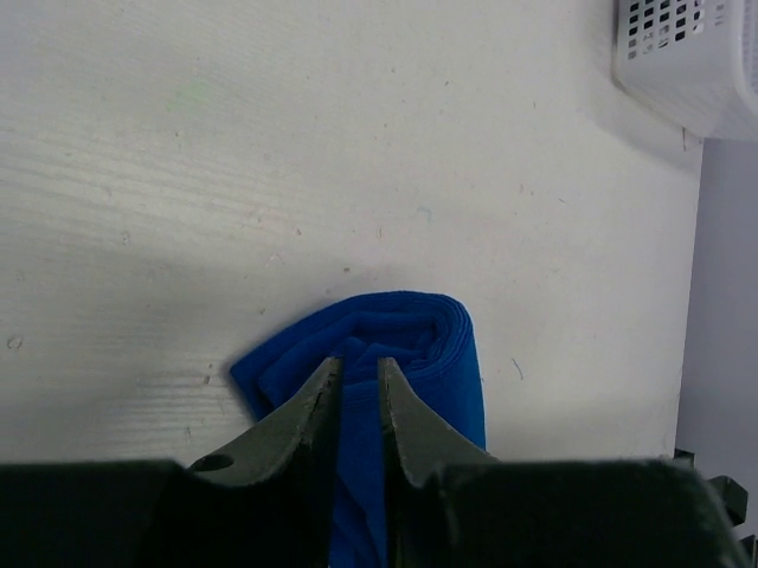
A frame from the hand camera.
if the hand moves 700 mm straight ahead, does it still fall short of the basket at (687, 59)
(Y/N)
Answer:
N.
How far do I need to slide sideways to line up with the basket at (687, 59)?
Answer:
Best guess: 253 mm to the right.
